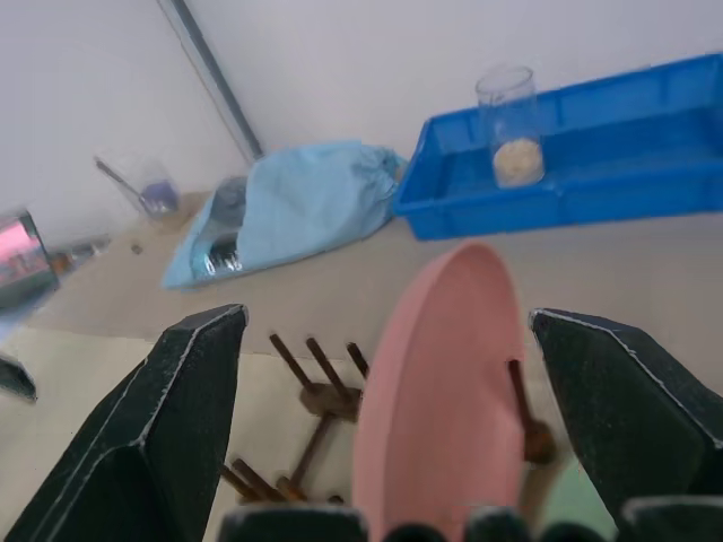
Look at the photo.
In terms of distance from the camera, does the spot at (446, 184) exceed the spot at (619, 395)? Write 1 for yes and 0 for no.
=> 1
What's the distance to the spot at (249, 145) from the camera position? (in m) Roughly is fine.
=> 0.99
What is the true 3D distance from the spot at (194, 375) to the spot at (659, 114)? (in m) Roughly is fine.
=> 0.60
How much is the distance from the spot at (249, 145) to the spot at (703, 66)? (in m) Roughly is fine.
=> 0.80
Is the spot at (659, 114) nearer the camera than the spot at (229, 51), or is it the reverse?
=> spot at (659, 114)
